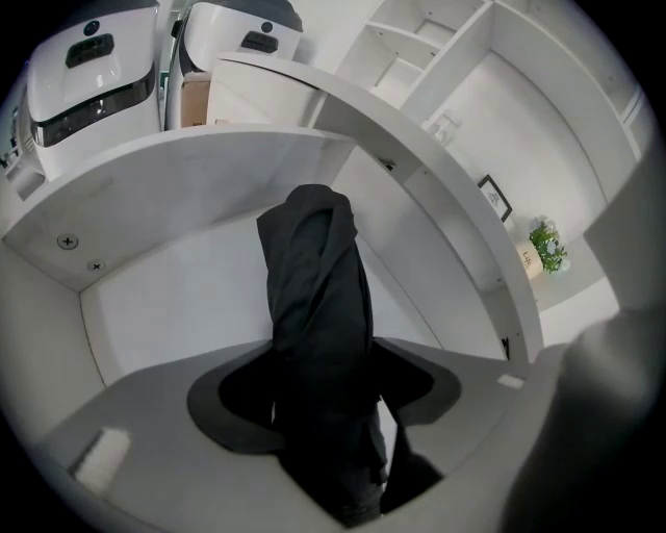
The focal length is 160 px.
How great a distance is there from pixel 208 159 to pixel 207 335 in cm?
11.0

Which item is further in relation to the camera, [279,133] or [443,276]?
[443,276]

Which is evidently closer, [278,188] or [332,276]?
[332,276]

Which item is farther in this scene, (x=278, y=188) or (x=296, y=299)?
(x=278, y=188)

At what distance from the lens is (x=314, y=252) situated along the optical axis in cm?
10.7

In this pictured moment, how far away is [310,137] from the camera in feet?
0.352

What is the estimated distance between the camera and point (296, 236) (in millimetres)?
109

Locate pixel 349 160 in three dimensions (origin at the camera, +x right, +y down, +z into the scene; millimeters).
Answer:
(22, -120, 162)

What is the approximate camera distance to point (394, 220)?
0.156 meters

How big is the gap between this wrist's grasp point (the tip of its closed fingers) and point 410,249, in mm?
115

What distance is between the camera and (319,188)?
12.5cm

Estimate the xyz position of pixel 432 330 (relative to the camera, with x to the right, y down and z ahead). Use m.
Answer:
(0.133, 0.086, 0.174)

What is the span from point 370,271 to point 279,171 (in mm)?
136

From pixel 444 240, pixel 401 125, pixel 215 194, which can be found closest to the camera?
pixel 401 125

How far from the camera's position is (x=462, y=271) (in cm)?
12.7

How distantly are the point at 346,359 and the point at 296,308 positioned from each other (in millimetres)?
46

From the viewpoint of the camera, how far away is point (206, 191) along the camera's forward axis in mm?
87

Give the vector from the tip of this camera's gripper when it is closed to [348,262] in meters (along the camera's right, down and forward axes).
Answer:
(0.005, -0.054, 0.002)

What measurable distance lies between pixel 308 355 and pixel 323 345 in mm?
11

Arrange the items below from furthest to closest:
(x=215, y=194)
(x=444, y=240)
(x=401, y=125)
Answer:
1. (x=444, y=240)
2. (x=215, y=194)
3. (x=401, y=125)

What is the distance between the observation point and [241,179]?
101mm

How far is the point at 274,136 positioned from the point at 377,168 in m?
0.106

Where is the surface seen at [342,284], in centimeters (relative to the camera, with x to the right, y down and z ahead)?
(0.9, 1.4, 10.6)

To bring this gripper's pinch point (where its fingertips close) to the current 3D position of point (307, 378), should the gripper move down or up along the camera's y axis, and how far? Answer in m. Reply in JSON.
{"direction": "down", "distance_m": 0.019}

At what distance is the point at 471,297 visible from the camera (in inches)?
5.03

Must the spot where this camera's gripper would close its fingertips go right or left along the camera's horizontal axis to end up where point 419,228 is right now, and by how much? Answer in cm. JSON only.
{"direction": "right", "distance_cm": 8.2}

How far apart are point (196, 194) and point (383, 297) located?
18.9cm
